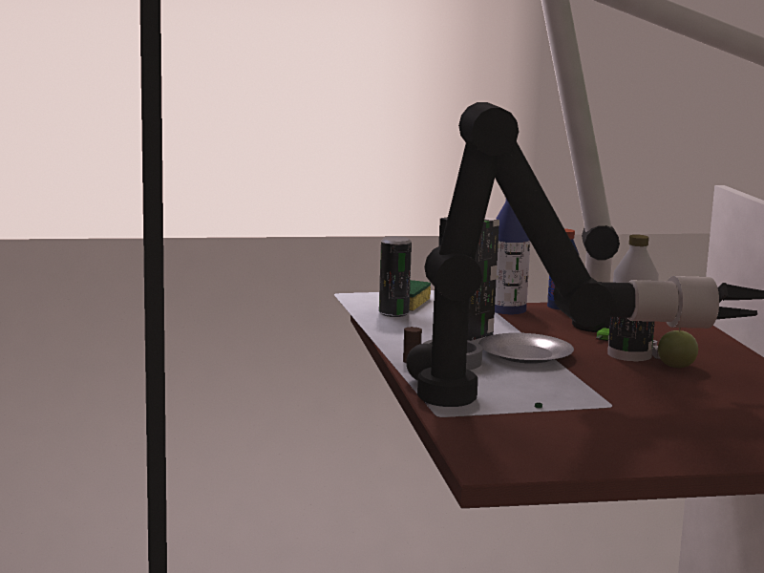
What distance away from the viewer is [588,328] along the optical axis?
2158mm

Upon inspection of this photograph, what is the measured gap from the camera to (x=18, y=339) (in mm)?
4667

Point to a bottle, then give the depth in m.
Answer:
(511, 264), 2.233 m

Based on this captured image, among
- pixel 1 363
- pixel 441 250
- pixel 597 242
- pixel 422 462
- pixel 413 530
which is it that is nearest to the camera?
pixel 441 250

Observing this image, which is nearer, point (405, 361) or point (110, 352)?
point (405, 361)

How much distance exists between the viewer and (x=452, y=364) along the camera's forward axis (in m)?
1.769

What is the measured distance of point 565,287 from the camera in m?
1.791

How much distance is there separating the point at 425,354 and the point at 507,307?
44.3cm

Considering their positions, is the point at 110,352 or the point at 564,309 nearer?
the point at 564,309

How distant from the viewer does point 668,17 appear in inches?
80.80

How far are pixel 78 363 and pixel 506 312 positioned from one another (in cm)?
251.2

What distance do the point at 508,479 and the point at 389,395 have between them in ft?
8.734

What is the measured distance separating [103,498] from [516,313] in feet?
4.969

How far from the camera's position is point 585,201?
2.125 m

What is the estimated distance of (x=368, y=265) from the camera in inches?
235.63

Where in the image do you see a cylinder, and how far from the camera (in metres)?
(411, 340), 1.946 metres

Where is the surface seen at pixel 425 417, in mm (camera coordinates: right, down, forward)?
(59, 177, 1725)

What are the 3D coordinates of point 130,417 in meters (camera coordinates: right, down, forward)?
(-0.768, 0.401, 3.905)

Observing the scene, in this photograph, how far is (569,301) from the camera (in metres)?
1.783
